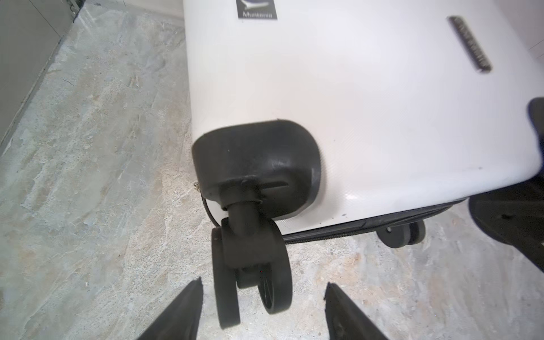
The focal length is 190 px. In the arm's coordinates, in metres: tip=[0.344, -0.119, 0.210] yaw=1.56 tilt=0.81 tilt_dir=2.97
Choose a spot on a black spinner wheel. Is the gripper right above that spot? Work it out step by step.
Black spinner wheel: pixel (253, 265)
Where the gripper would land: (256, 283)
Error right in the picture ≈ -0.003 m
Error up in the picture ≈ 0.011 m
Picture right, in the arm's axes = (cos(yaw), sin(yaw)) = (cos(1.56), sin(1.56)) = (0.011, 1.000)
Picture up, in the arm's axes = (-sin(yaw), cos(yaw)) = (-1.000, 0.011)
Move = error right * picture right + error up * picture up = -0.003 * (0.011, 1.000) + 0.011 * (-1.000, 0.011) = (-0.011, -0.003) m
New position = tip + move = (0.344, -0.119) + (-0.011, -0.003) = (0.333, -0.122) m
Distance to move = sqrt((-0.011)^2 + (-0.003)^2) = 0.011 m
Lined up (within 0.02 m)? 0.011 < 0.02, so yes
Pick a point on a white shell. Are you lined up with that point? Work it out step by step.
White shell: pixel (353, 102)
Where the gripper would land: (256, 283)
Error right in the picture ≈ 0.058 m
Error up in the picture ≈ 0.101 m
Picture right, in the arm's axes = (cos(yaw), sin(yaw)) = (cos(1.56), sin(1.56)) = (0.011, 1.000)
Picture up, in the arm's axes = (-sin(yaw), cos(yaw)) = (-1.000, 0.011)
Move = error right * picture right + error up * picture up = 0.058 * (0.011, 1.000) + 0.101 * (-1.000, 0.011) = (-0.100, 0.059) m
New position = tip + move = (0.344, -0.119) + (-0.100, 0.059) = (0.244, -0.060) m
Distance to move = sqrt((-0.100)^2 + 0.059^2) = 0.116 m
Lined up (within 0.02 m)? 0.116 >= 0.02, so no
